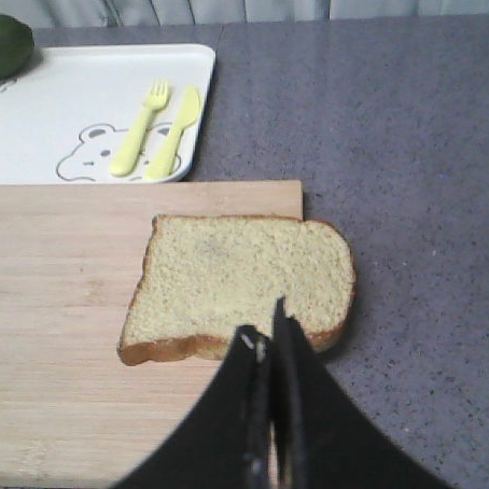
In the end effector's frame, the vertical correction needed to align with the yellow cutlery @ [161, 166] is 0.053 metres down.
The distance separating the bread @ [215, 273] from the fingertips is 0.237 metres.
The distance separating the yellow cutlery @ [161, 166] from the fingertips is 0.382 metres.
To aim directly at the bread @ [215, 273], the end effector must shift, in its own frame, down.
